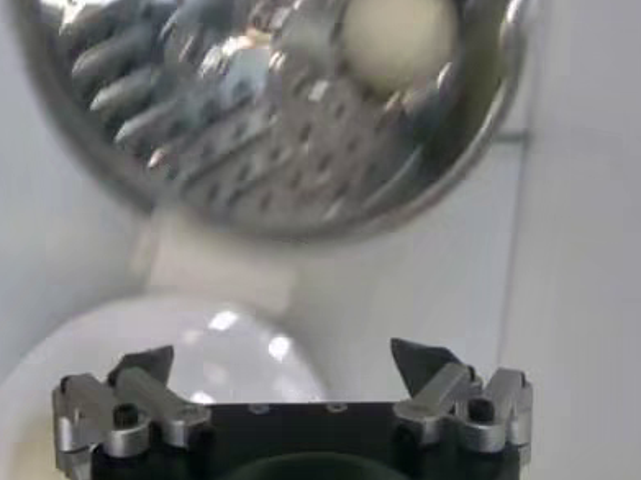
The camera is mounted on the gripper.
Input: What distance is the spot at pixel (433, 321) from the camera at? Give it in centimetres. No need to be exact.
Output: 56 centimetres
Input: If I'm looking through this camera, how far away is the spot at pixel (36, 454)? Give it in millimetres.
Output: 415 millimetres
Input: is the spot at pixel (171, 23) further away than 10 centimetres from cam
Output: yes
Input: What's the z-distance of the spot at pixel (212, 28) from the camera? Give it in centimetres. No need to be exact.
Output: 33 centimetres
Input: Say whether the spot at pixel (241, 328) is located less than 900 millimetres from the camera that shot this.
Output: yes
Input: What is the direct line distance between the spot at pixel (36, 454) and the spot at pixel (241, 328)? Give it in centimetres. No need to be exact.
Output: 19 centimetres
